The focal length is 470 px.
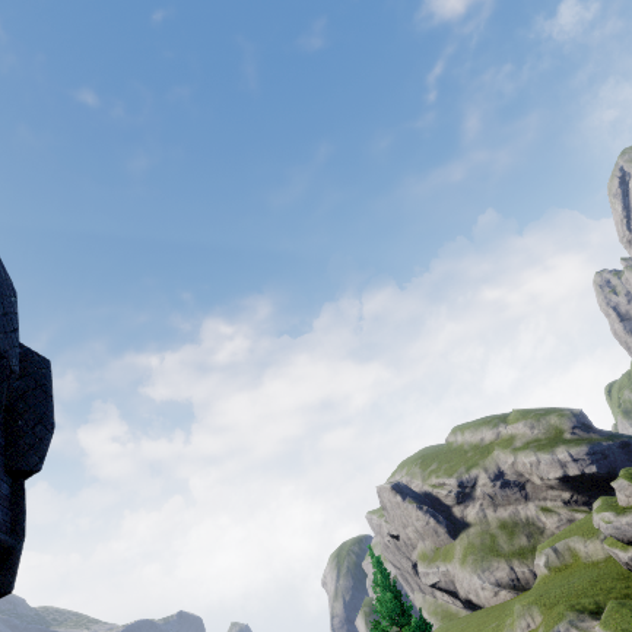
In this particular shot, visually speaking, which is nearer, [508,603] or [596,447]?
[508,603]

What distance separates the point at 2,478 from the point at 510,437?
86668 mm

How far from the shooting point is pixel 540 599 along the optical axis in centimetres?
5544

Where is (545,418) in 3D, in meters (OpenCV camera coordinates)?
(35.17, 15.55, 80.72)

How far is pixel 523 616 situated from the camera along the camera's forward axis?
55024 mm

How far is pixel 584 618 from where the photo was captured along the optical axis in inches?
1993

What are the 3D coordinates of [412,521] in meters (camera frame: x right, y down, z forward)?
(14.86, 33.39, 82.65)

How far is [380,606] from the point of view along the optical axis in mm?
30046

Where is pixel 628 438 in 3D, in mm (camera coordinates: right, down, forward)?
(43443, 16858, 74525)

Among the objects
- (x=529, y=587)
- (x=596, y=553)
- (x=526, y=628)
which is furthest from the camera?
(x=529, y=587)

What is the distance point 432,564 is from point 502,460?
64.0ft

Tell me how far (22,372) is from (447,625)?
75.9m

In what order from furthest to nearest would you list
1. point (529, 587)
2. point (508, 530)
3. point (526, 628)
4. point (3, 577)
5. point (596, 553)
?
point (508, 530)
point (529, 587)
point (596, 553)
point (526, 628)
point (3, 577)

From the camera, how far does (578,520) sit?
6566 centimetres

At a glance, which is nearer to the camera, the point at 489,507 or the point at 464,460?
the point at 489,507

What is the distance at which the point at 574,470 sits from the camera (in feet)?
232

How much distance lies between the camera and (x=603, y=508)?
2058 inches

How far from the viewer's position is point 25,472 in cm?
600

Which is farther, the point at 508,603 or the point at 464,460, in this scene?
the point at 464,460

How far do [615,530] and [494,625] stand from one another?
18434 millimetres

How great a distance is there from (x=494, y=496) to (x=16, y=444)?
81706mm

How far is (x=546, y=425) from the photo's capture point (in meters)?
79.7

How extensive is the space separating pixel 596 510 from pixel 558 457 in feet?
65.8
